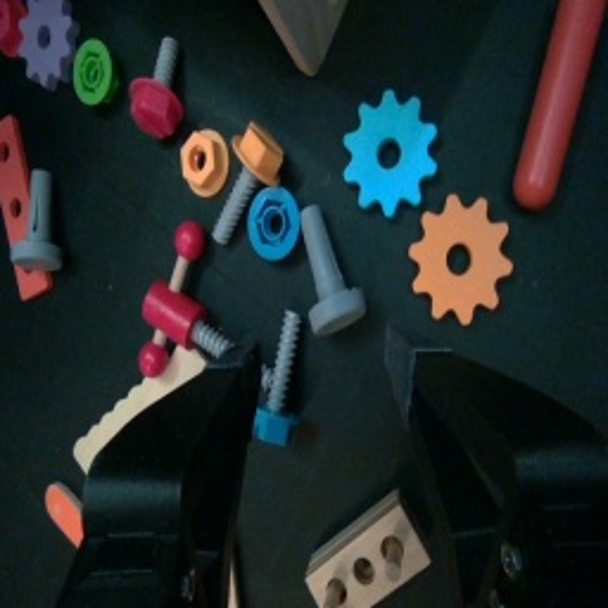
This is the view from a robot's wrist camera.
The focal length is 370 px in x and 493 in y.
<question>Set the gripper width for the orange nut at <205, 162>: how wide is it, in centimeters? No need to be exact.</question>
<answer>I'd say 3 cm.</answer>
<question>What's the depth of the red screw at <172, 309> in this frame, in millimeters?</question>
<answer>242 mm, roughly.</answer>
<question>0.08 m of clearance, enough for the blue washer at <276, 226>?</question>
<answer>yes</answer>
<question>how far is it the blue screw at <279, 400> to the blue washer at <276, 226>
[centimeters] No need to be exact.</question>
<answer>Somewhere around 8 cm.</answer>
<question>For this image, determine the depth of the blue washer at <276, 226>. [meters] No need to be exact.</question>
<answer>Roughly 0.24 m.</answer>
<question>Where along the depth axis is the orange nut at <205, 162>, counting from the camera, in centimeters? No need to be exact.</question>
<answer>Close to 26 cm.</answer>
